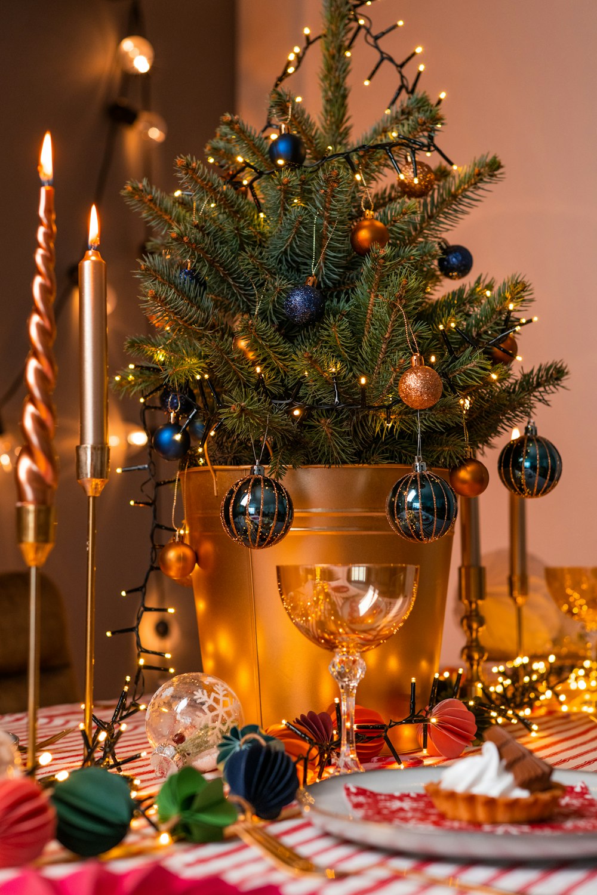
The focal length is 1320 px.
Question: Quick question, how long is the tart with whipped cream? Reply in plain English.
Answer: Maybe 0.084 meters.

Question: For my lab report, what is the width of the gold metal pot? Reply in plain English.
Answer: The gold metal pot: about 0.240 meters.

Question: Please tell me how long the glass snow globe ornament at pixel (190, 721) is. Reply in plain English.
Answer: close to 0.087 meters

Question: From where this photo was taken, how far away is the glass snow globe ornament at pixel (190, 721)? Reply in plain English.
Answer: Its depth is about 1.010 meters.

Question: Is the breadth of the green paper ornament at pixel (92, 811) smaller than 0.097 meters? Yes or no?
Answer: Yes

